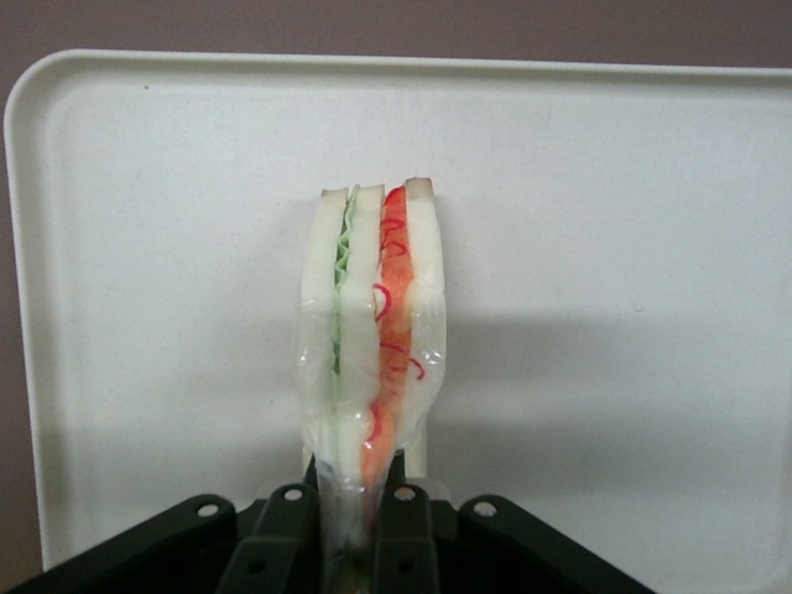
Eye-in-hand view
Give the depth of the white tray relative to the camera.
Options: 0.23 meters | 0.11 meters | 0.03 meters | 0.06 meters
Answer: 0.23 meters
